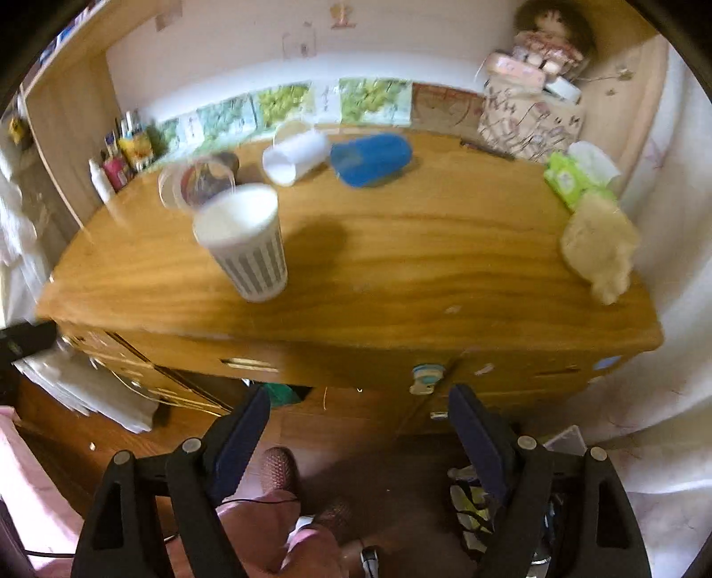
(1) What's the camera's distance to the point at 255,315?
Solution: approx. 9 in
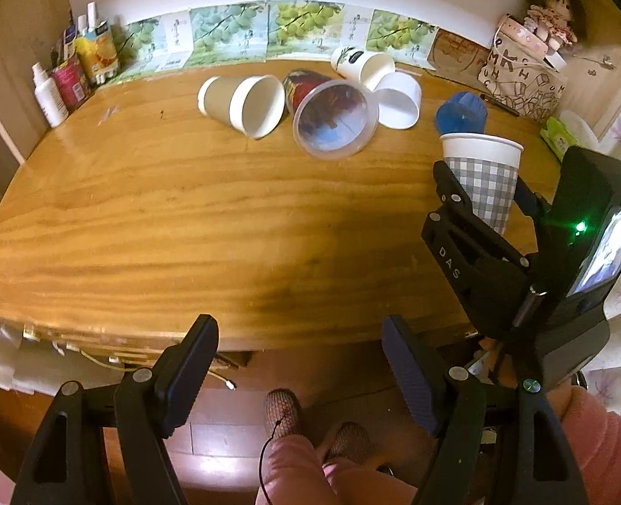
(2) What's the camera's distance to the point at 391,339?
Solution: approx. 4 in
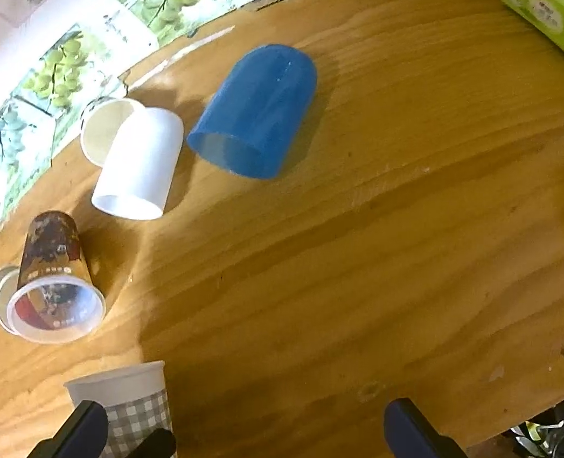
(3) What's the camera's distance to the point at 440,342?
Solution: approx. 7 in
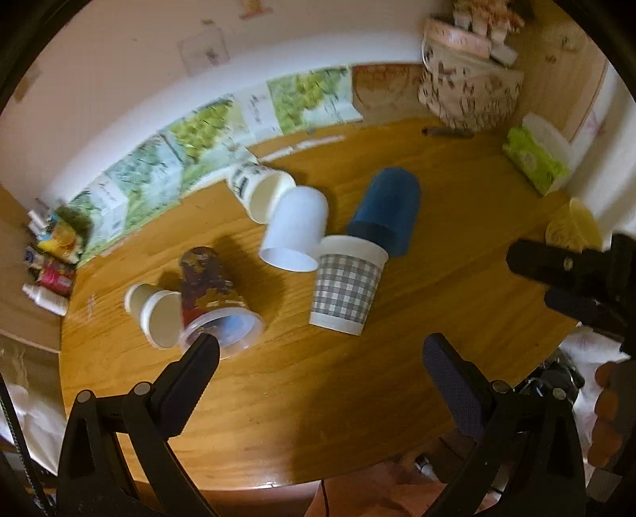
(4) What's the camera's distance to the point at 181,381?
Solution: approx. 3 in
